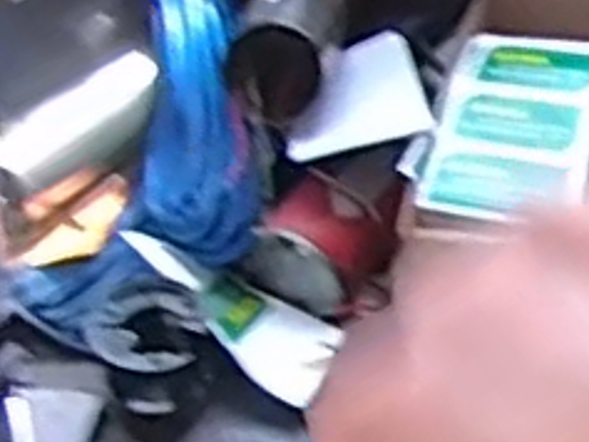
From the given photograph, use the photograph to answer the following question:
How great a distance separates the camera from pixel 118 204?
1012 millimetres

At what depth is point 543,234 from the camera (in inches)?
8.53

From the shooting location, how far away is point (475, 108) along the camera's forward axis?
37.69 inches

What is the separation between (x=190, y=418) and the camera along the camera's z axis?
36.63 inches

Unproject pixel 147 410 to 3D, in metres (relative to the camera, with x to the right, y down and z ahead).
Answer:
(-0.095, 0.124, 0.914)

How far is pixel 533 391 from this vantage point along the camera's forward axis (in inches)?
7.90

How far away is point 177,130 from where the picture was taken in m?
1.01

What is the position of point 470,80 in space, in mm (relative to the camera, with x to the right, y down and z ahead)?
(123, -98, 981)

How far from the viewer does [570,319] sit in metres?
0.21

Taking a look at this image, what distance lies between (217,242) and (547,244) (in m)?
0.77

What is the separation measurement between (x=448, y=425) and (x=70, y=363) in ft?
2.56

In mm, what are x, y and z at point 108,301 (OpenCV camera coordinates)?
(-120, 52, 913)

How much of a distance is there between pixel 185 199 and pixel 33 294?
12.4 centimetres

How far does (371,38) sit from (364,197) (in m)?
0.19

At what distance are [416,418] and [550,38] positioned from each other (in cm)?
83.9

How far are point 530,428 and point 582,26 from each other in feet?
2.81

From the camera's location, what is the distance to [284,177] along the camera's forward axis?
38.91 inches

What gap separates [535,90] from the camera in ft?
3.15
